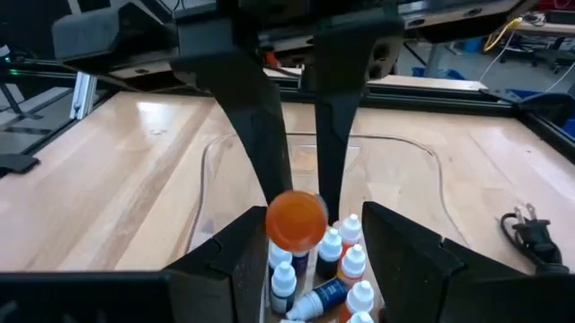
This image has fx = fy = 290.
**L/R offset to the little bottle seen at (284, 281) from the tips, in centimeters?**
left by 1.4 cm

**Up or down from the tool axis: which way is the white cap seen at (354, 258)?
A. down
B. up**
A. down

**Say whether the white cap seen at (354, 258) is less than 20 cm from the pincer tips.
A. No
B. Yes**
B. Yes

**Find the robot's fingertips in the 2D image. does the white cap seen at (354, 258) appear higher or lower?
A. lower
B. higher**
A. lower

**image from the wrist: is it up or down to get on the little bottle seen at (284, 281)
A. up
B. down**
B. down

